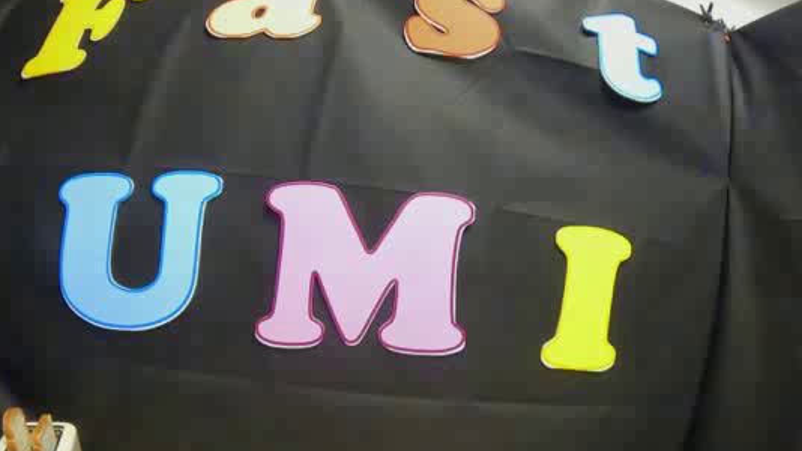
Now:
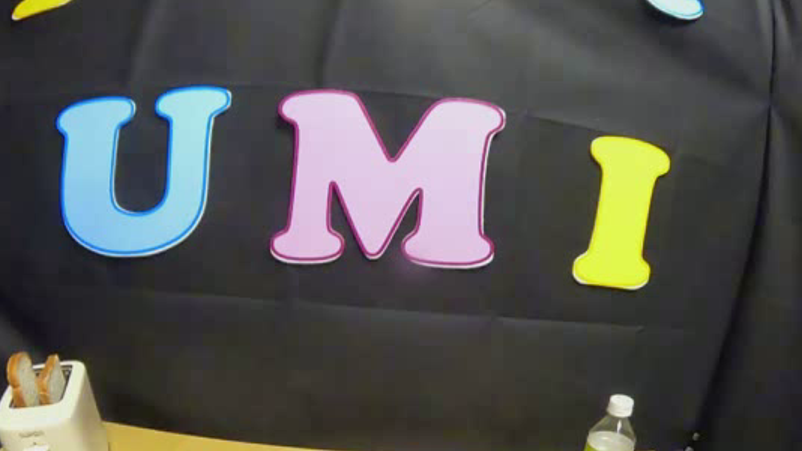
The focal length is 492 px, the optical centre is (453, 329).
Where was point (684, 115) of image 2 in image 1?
[645, 199]
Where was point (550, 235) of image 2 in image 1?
[518, 322]
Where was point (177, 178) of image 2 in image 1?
[170, 258]
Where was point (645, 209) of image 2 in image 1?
[608, 295]
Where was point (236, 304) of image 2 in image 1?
[221, 381]
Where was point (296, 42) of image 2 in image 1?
[284, 131]
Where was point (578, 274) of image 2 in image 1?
[546, 359]
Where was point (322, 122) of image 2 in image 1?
[306, 213]
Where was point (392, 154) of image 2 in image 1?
[370, 246]
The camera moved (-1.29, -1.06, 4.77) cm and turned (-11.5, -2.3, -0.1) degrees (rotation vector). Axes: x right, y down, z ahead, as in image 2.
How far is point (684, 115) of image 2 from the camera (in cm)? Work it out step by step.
Same point in image 1: (645, 199)
Lens distortion: too large to triangulate
Depth ≈ 77.9 cm
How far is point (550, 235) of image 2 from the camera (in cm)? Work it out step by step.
Same point in image 1: (518, 322)
Lens distortion: too large to triangulate
Depth ≈ 78.9 cm
